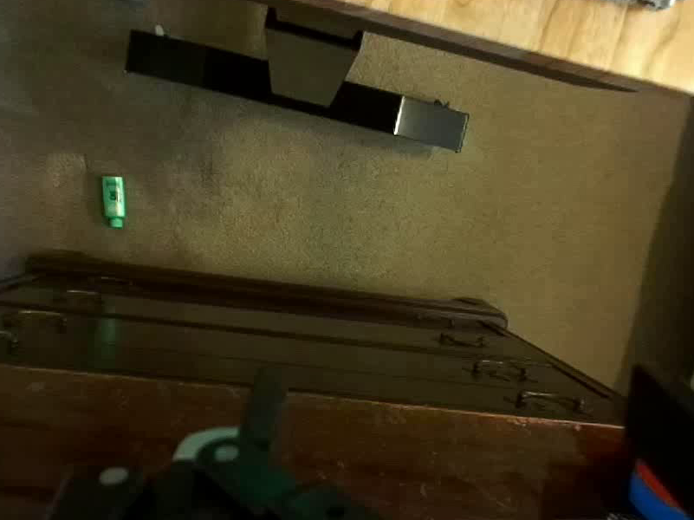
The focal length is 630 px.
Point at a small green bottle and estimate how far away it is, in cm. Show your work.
Position in the image: (112, 181)
Opposite edges: (112, 175), (115, 228)
Span in the image = √((115 − 112)² + (228 − 175)²) = 53 px
Physical span ≈ 10.1 cm
Depth = focal length × physical span / span in the image = 630 × 10.1 / 53 = 120.1 cm
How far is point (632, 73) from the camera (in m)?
0.491
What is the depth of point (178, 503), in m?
0.111
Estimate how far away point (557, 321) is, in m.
1.338
